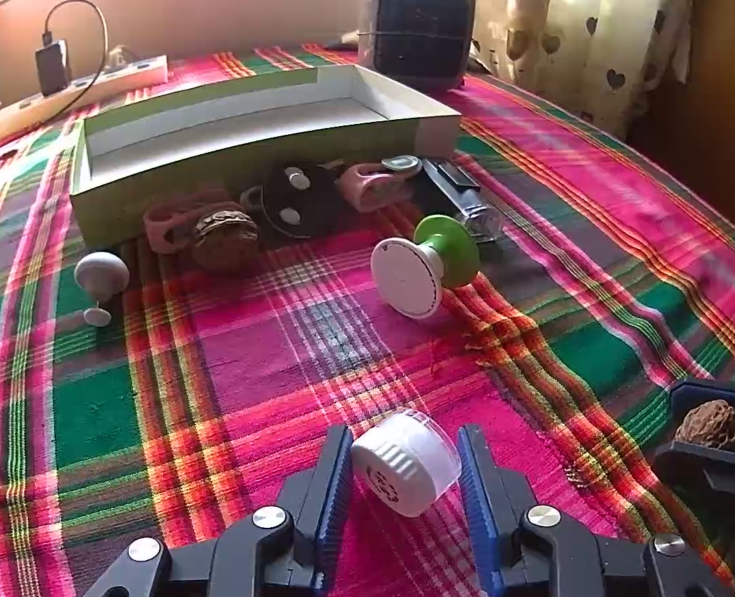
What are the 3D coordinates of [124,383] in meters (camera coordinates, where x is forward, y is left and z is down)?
(0.136, 0.091, 0.029)

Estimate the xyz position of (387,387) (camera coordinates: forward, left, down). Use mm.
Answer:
(144, -7, 31)

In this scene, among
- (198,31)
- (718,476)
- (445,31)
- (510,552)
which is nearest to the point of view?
(510,552)

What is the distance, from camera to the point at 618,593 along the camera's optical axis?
0.05 meters

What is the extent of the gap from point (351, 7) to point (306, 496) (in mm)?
770

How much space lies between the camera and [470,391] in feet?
0.47

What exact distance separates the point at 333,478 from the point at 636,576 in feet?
0.23

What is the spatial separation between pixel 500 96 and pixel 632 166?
18.4 cm

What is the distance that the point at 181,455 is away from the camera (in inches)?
4.68

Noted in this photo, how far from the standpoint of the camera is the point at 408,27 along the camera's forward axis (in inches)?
14.12

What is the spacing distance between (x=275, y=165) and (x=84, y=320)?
0.407ft

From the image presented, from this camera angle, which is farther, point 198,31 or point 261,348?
point 198,31

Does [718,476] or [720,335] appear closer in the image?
[718,476]

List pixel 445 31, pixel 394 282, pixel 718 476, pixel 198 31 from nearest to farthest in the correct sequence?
1. pixel 718 476
2. pixel 394 282
3. pixel 445 31
4. pixel 198 31

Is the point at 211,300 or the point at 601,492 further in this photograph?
the point at 211,300

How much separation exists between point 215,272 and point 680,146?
110.0cm

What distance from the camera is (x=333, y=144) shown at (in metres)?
0.23

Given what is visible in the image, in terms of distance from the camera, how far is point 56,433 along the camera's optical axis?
0.383 ft

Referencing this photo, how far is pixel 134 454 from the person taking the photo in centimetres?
11.7

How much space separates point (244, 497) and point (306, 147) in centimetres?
17.6

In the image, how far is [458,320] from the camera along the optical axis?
169 millimetres

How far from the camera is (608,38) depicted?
697 millimetres

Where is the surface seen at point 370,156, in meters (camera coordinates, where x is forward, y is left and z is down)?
(0.243, -0.001, -0.085)
